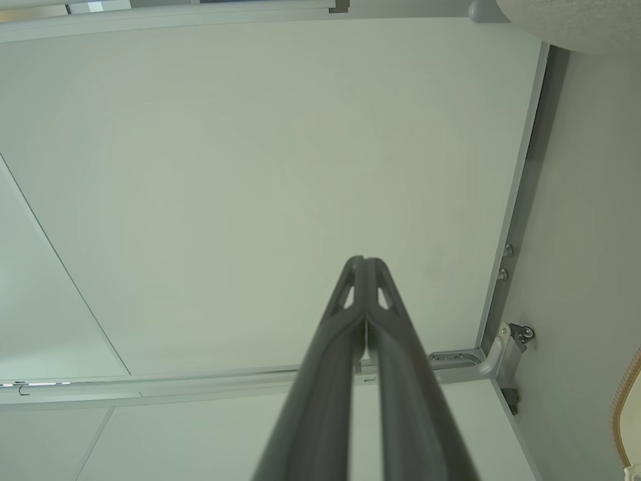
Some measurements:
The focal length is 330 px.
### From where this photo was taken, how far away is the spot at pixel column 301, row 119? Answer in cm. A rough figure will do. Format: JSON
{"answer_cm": 71}

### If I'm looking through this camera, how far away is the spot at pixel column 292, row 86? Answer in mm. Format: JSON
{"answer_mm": 675}

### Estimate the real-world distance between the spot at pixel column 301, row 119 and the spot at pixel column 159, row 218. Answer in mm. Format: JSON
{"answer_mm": 424}

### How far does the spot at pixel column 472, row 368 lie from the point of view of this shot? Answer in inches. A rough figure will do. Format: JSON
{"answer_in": 37}

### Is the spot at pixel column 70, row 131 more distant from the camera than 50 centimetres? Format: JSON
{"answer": true}

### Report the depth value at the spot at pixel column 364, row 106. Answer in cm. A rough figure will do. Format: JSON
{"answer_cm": 69}

